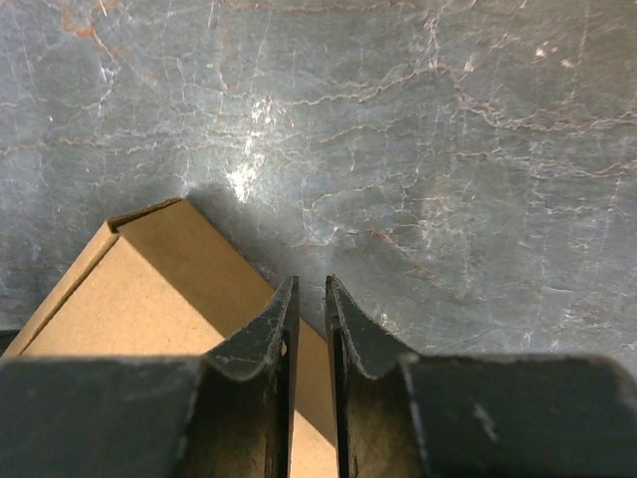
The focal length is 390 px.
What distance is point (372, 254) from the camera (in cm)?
17.8

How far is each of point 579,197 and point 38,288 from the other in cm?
27.4

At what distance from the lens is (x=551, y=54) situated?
14.5 cm

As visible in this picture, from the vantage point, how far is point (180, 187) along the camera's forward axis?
0.19 m

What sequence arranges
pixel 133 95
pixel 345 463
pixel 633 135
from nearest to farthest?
pixel 345 463, pixel 633 135, pixel 133 95

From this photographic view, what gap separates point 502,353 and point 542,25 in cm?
14.1

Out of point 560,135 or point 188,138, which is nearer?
point 560,135

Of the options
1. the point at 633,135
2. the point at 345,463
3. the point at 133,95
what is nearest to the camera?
the point at 345,463

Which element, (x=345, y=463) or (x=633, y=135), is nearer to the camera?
(x=345, y=463)

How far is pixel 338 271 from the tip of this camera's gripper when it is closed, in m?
0.04

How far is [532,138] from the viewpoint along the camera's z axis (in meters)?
0.15

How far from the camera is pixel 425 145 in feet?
0.53

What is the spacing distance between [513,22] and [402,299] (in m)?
0.12

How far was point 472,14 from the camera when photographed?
14.6cm

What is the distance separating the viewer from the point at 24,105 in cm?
18.8

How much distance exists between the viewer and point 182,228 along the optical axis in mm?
167

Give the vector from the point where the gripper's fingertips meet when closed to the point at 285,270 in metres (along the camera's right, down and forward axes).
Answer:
(-0.013, -0.003, 0.039)

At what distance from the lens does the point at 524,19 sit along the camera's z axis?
0.472 feet

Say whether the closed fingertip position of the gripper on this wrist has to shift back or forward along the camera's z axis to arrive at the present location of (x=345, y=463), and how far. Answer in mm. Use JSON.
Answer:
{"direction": "back", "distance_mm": 68}

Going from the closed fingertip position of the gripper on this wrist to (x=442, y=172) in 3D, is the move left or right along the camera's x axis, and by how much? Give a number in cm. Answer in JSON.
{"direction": "right", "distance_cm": 5.5}

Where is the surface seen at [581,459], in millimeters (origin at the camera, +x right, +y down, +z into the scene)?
(20, 17, 29)

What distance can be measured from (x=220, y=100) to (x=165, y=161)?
40 mm

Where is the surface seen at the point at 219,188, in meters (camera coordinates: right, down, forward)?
(-0.046, -0.024, 0.182)

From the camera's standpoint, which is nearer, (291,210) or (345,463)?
(345,463)

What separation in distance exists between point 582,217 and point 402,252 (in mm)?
74

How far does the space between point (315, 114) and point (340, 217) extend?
0.05 metres

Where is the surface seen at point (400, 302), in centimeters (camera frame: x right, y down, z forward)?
(3.9, 2.9, 18.2)
